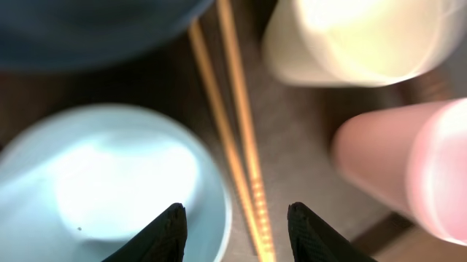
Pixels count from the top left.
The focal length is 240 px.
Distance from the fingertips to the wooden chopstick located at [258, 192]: 90mm.
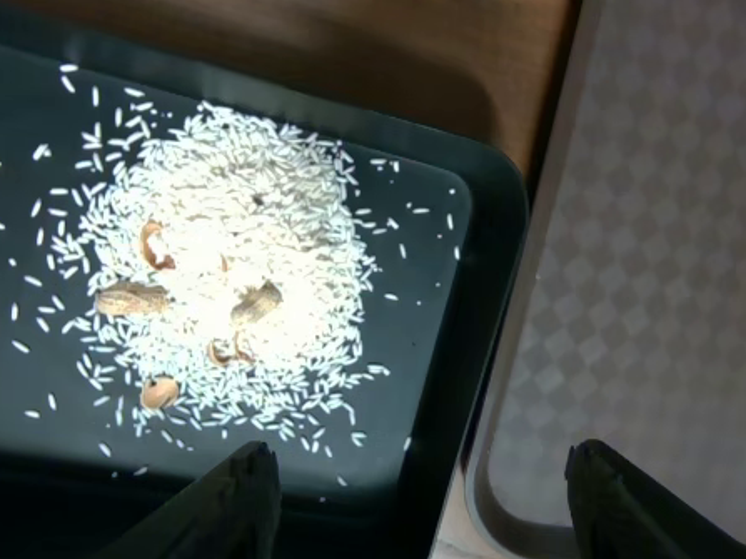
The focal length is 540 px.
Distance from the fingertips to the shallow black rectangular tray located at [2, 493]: 212mm.
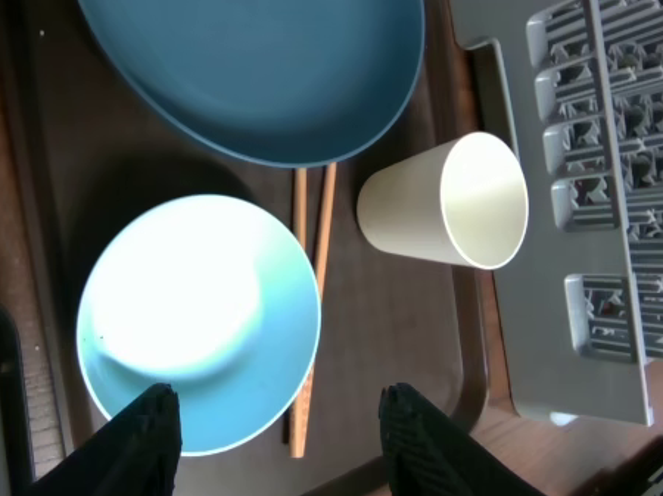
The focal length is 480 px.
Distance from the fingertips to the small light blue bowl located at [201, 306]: 171mm.
